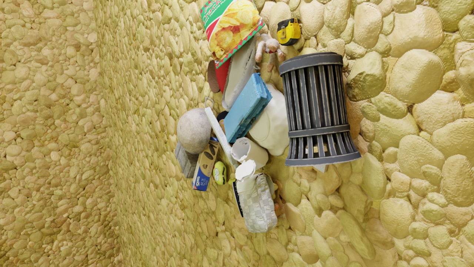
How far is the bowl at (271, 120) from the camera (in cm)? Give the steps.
Endpoints: (268, 83), (277, 156)
Real span ≈ 21.3 cm
Span in the image = √((277 - 268)² + (156 - 83)²) = 74 px
Focal length ≈ 340 px
Depth = focal length × real span / span in the image = 340 × 21.3 / 74 = 97.9 cm
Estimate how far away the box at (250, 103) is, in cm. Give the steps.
Endpoints: (264, 81), (227, 140)
Real span ≈ 20.1 cm
Span in the image = √((264 - 227)² + (140 - 81)²) = 70 px
Depth = focal length × real span / span in the image = 340 × 20.1 / 70 = 97.6 cm
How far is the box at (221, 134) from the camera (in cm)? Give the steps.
Endpoints: (206, 107), (236, 167)
Real span ≈ 22.9 cm
Span in the image = √((236 - 206)² + (167 - 107)²) = 67 px
Depth = focal length × real span / span in the image = 340 × 22.9 / 67 = 116.2 cm
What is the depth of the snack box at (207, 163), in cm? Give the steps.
Endpoints: (213, 137), (197, 190)
Real span ≈ 21.1 cm
Span in the image = √((213 - 197)² + (190 - 137)²) = 55 px
Depth = focal length × real span / span in the image = 340 × 21.1 / 55 = 130.4 cm
